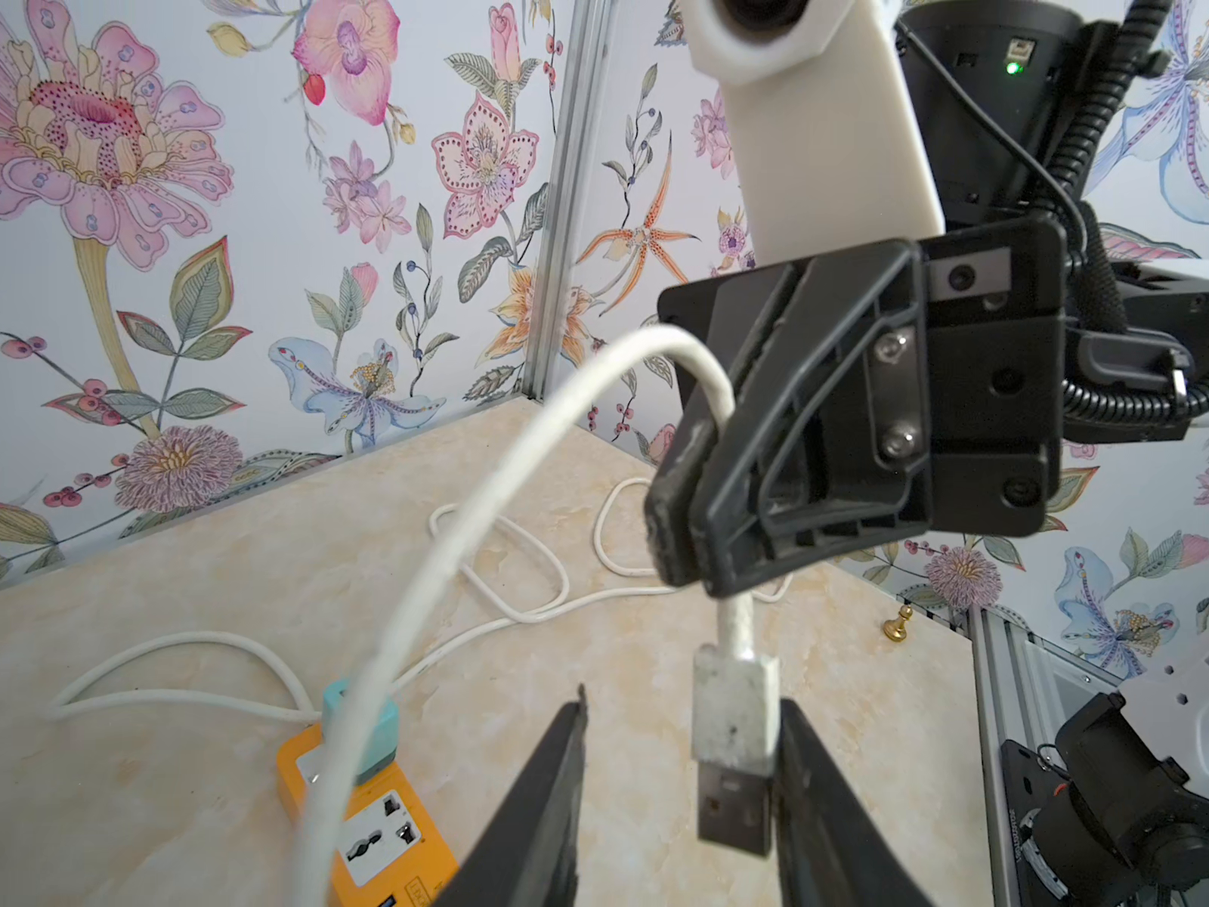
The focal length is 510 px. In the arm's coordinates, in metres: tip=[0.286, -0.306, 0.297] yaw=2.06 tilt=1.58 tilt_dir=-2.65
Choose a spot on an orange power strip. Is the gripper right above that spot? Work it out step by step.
Orange power strip: pixel (398, 864)
Spot straight below the gripper: (682, 729)
Error right in the picture ~ -0.088 m
Error up in the picture ~ 0.088 m (measured in the arm's xy plane; from this camera angle, the point appears below the landing spot)
Picture right, in the arm's axes = (cos(yaw), sin(yaw)) = (cos(2.06), sin(2.06)) = (-0.470, 0.883)
Picture up, in the arm's axes = (-sin(yaw), cos(yaw)) = (-0.883, -0.470)
Move = error right * picture right + error up * picture up = -0.088 * (-0.470, 0.883) + 0.088 * (-0.883, -0.470) = (-0.036, -0.119) m
Goal = tip + move = (0.286, -0.306) + (-0.036, -0.119) = (0.250, -0.425) m
Distance to move = sqrt((-0.036)**2 + (-0.119)**2) = 0.124 m
Lined up (within 0.02 m)? 0.124 >= 0.02, so no
